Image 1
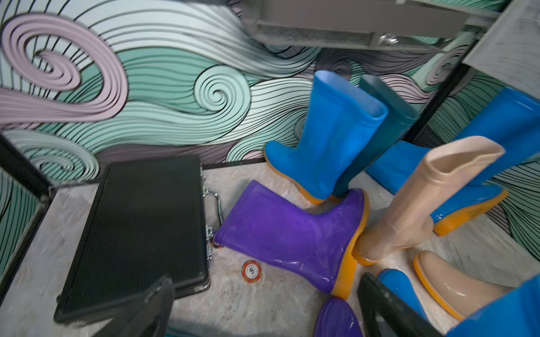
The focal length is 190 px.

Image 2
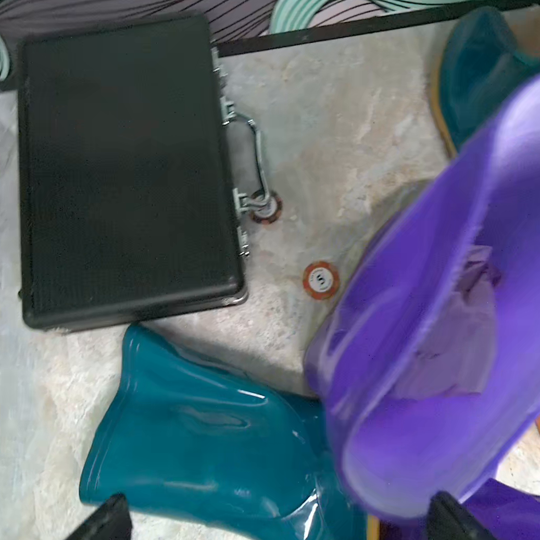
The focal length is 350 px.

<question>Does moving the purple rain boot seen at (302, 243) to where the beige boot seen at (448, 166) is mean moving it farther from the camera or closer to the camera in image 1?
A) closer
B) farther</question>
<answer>A) closer</answer>
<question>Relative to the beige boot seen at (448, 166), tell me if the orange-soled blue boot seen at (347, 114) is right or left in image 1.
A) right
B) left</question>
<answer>B) left</answer>
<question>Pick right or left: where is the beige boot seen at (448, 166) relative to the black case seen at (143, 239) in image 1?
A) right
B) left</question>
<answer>A) right</answer>
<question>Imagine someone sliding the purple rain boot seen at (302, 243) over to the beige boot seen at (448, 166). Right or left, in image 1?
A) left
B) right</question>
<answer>B) right</answer>
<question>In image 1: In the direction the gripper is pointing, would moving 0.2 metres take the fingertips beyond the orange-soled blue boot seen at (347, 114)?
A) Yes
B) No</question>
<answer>B) No</answer>
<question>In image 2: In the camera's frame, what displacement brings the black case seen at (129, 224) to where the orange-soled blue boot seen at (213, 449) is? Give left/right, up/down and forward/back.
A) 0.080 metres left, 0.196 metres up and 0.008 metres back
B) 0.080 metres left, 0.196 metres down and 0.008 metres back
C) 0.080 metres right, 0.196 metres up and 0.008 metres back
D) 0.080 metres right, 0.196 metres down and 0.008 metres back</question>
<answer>D) 0.080 metres right, 0.196 metres down and 0.008 metres back</answer>
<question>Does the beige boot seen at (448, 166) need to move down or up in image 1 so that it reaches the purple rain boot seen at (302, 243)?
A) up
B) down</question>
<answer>B) down</answer>
